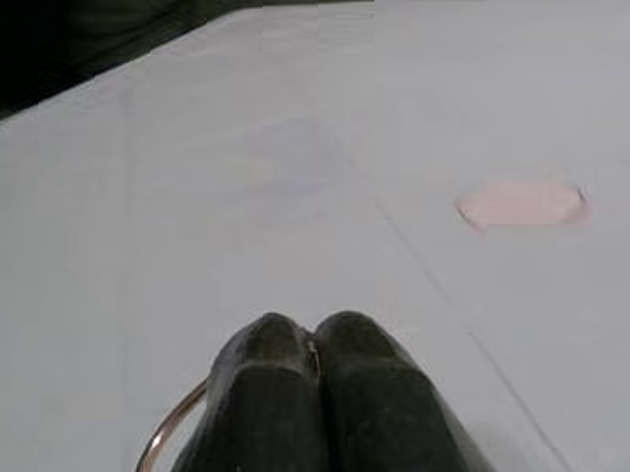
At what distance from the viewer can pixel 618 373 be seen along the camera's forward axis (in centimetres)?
19.9

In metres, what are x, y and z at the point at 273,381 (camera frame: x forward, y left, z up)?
(0.071, 0.004, -0.015)

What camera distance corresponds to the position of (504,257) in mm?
260

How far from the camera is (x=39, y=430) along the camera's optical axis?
194 millimetres

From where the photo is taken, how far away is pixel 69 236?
0.308 meters

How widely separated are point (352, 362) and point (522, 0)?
2.251 ft

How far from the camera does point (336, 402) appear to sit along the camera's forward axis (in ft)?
0.238

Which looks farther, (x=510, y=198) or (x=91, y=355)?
(x=510, y=198)

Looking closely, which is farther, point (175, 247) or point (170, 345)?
point (175, 247)

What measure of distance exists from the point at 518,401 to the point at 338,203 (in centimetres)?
14.3

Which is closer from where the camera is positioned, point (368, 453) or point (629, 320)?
point (368, 453)

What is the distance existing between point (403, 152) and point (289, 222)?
0.089 meters

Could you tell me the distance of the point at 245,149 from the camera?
392 millimetres

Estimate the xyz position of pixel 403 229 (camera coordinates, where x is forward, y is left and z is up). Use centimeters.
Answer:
(28.7, -3.4, 0.2)

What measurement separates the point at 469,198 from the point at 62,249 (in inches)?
6.87

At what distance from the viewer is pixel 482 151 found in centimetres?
35.4

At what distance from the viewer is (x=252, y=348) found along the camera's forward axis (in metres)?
0.081

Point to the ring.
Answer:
(158, 443)
